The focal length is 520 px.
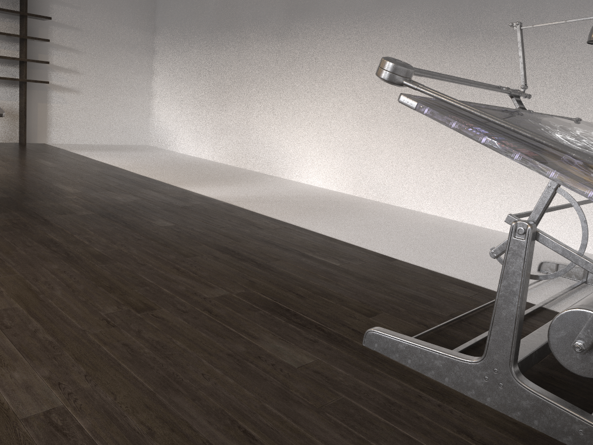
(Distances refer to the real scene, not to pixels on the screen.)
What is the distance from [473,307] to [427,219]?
2047 mm

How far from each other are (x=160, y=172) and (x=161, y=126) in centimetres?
246

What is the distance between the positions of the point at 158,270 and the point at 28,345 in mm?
849

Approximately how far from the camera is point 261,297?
2298mm

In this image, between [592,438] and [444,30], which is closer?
[592,438]

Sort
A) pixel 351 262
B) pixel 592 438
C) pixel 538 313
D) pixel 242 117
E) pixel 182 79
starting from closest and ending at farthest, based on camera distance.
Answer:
pixel 592 438, pixel 538 313, pixel 351 262, pixel 242 117, pixel 182 79

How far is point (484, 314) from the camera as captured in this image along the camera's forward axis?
7.79 ft

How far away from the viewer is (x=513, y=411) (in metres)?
1.56

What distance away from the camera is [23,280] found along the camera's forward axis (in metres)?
2.21

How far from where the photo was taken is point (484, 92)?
420 cm

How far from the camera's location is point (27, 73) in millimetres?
6585

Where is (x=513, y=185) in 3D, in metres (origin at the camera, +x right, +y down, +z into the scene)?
(1.72, -0.29, 4.12)

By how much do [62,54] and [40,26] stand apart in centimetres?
43

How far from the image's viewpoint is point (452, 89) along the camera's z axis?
14.4 ft

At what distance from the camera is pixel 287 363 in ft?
5.73

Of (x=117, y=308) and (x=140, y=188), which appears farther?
(x=140, y=188)

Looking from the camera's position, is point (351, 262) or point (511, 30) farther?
point (511, 30)

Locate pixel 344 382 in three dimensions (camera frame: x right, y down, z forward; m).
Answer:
(0.15, 0.50, 1.67)

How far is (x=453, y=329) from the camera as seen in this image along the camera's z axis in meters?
2.17

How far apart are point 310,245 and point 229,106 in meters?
3.82

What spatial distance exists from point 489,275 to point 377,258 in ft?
2.08

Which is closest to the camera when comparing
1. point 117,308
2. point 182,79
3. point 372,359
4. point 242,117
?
point 372,359

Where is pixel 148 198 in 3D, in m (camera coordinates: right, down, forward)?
(-1.17, -0.19, 4.10)
